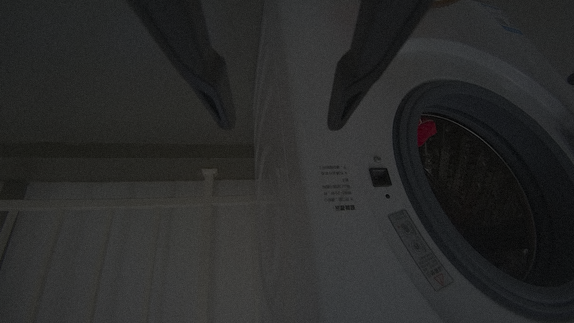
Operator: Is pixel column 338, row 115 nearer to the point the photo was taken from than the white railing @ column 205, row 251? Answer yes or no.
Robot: Yes
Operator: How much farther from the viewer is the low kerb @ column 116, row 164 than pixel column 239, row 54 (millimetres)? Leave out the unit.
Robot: 388
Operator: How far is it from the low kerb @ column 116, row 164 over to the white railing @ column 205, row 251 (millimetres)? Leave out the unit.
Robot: 542
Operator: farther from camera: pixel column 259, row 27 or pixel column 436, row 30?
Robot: pixel column 259, row 27
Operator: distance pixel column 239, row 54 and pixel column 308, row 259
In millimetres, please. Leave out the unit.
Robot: 595
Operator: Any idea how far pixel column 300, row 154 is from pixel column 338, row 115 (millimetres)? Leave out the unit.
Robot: 146
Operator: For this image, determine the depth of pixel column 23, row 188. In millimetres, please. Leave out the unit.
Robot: 1069
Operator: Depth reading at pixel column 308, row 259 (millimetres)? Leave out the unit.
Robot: 206
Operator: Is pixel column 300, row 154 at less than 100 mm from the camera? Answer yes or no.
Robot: No
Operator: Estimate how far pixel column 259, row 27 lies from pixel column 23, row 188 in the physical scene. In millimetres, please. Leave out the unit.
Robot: 1370
